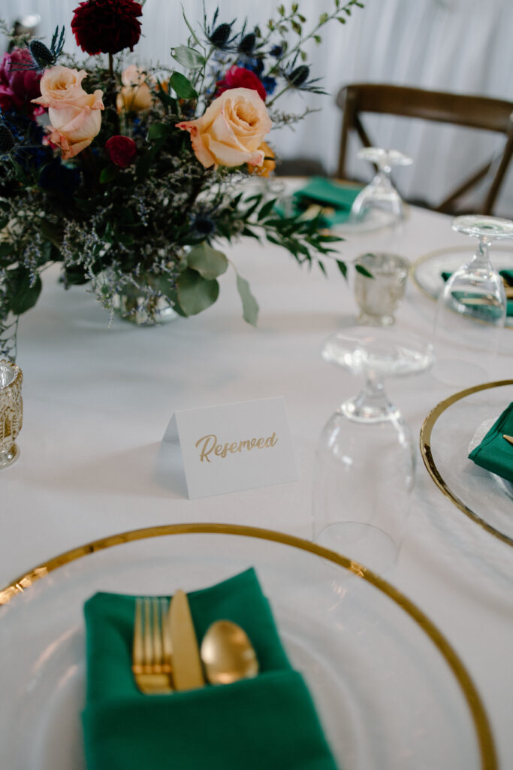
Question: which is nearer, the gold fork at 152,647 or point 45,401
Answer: the gold fork at 152,647

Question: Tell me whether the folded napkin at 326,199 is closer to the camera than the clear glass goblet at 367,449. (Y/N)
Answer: N

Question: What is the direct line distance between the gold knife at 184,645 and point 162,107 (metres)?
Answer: 0.542 m

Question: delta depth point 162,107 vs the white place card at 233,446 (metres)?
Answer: 0.126 m

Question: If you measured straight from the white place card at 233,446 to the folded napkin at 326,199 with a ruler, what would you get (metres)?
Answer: 0.701 m

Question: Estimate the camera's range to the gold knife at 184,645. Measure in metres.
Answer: 0.548 m

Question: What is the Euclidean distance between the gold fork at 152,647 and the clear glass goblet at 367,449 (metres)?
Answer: 0.208 m

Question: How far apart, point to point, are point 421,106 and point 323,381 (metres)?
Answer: 0.991 m

